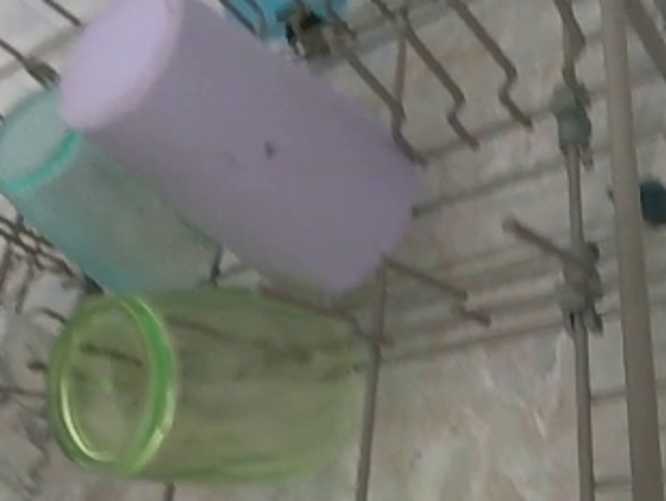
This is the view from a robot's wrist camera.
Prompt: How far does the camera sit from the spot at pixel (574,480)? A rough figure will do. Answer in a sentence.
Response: I'd estimate 296 mm.

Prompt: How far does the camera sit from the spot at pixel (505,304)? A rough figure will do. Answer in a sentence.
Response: I'd estimate 352 mm.

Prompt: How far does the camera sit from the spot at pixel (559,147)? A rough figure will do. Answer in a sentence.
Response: I'd estimate 345 mm.

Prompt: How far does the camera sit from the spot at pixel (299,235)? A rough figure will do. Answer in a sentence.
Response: I'd estimate 339 mm.

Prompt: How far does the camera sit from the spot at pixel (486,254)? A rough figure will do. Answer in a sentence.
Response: I'd estimate 372 mm.

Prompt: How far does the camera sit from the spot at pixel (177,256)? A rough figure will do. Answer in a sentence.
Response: I'd estimate 429 mm.

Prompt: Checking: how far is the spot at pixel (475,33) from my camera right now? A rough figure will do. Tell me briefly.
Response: 433 mm, roughly.

